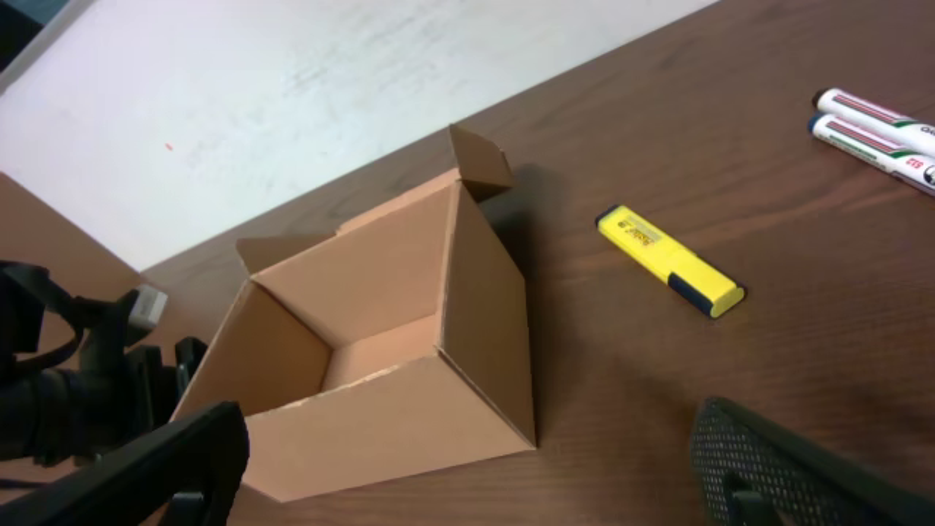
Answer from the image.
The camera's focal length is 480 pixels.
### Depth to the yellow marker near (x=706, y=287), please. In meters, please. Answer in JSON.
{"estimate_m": 0.252}

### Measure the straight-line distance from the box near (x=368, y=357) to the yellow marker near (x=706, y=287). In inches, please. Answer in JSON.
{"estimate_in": 10.1}

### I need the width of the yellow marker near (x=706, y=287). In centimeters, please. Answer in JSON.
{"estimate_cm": 2.4}

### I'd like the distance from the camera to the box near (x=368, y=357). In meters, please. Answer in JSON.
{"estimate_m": 0.388}

